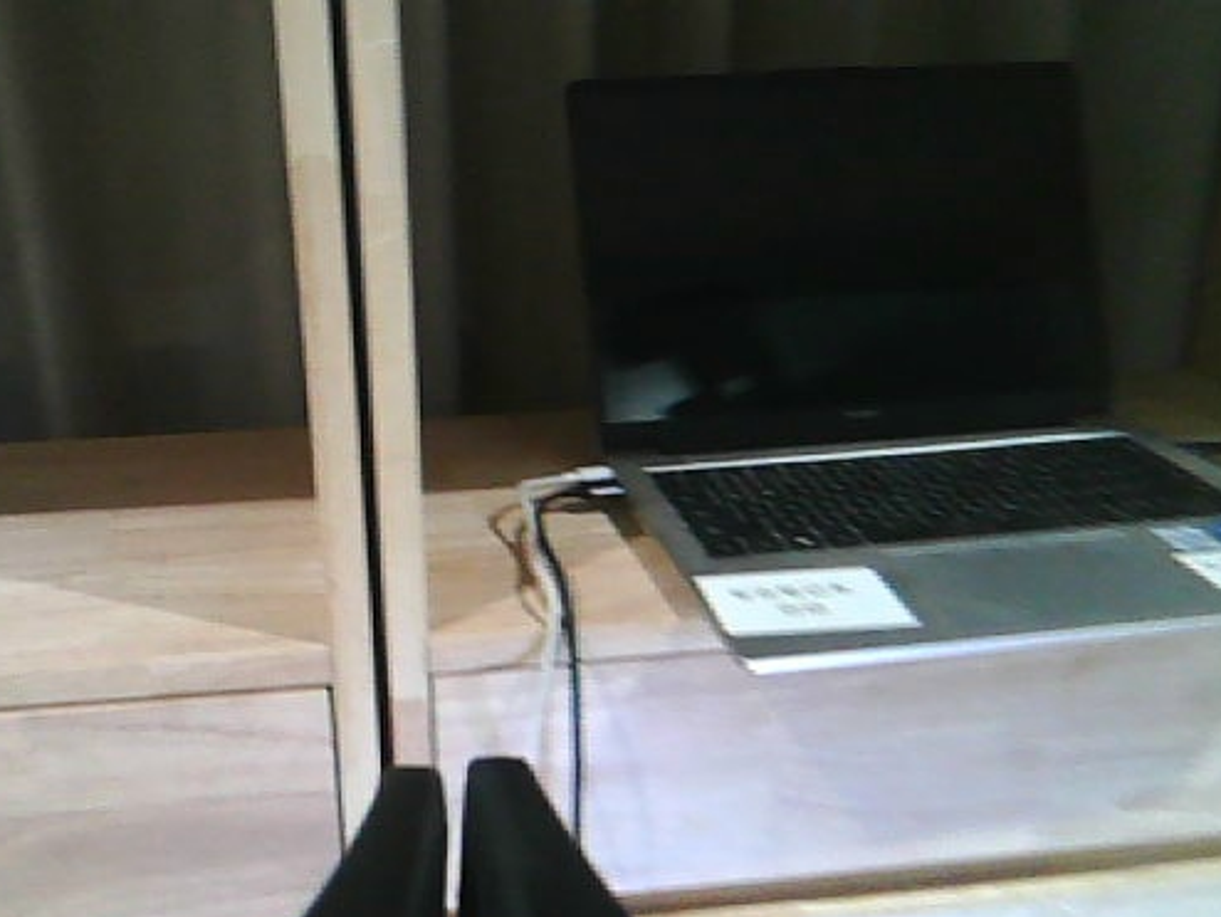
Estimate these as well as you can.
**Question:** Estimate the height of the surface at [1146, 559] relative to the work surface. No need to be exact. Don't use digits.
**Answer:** Fifteen millimetres

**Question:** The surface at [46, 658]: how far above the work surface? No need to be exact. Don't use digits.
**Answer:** Zero millimetres

